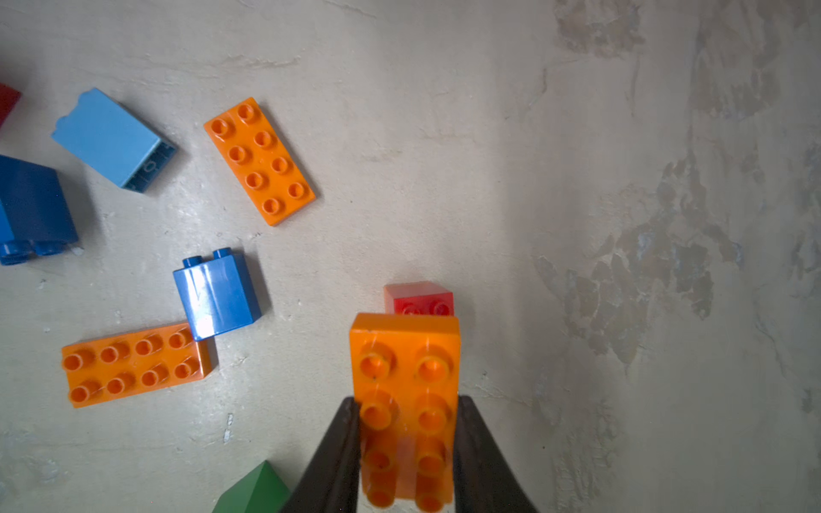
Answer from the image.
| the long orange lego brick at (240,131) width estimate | 3.2 centimeters |
